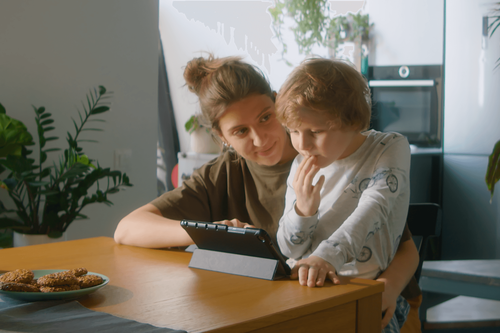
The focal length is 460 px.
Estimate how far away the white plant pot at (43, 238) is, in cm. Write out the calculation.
Edges: (13, 239), (66, 239)
Real size ≈ 21.7 cm
Size in the image = 66 - 13 = 53 px
Distance = focal length × real size / size in the image = 460 × 21.7 / 53 = 188.3 cm
